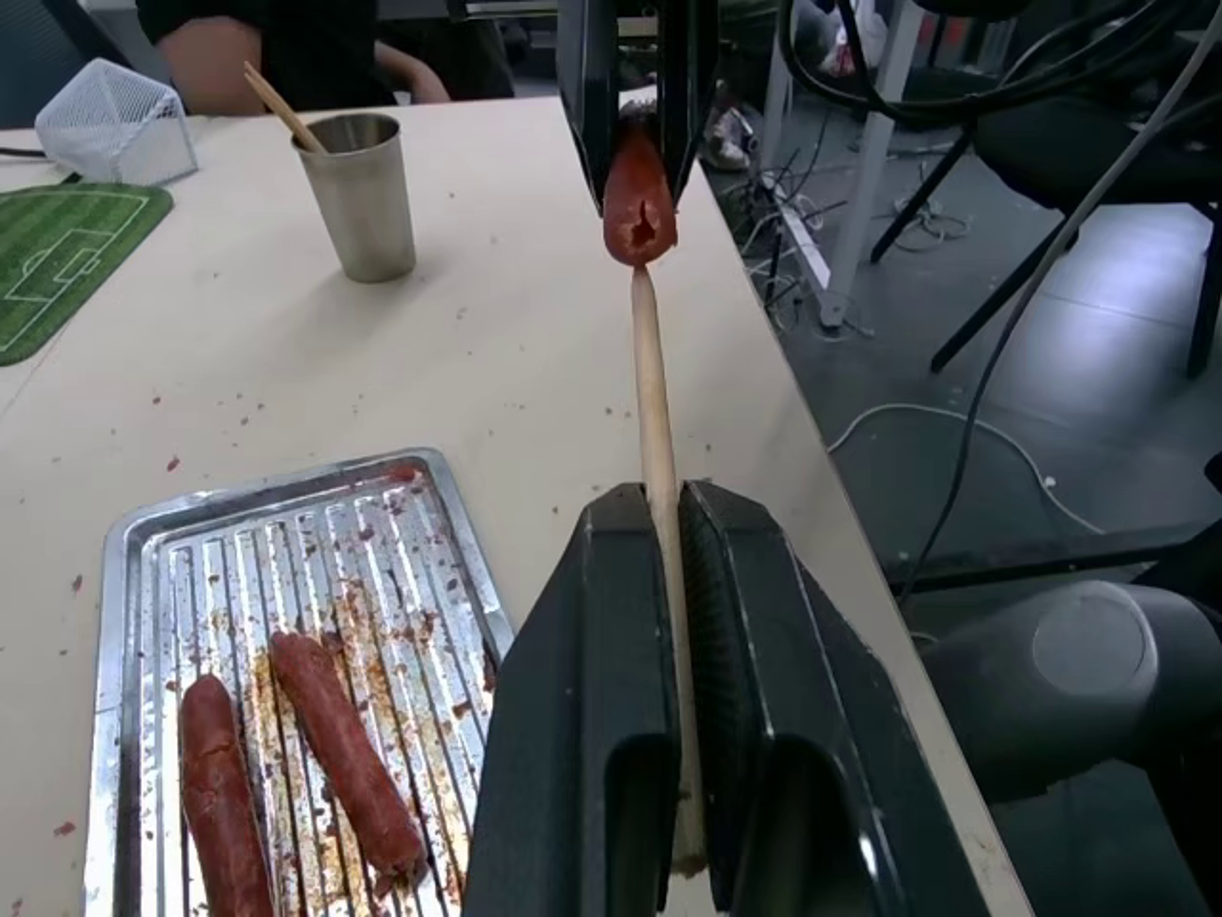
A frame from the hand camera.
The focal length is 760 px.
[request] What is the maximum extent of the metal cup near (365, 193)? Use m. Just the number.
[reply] 0.101
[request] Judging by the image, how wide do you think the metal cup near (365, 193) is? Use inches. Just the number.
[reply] 2.1
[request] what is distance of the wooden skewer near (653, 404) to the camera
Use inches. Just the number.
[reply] 4.4
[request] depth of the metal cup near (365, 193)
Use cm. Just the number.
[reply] 44.5
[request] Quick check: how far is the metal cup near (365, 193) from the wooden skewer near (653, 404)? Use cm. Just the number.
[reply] 39.5
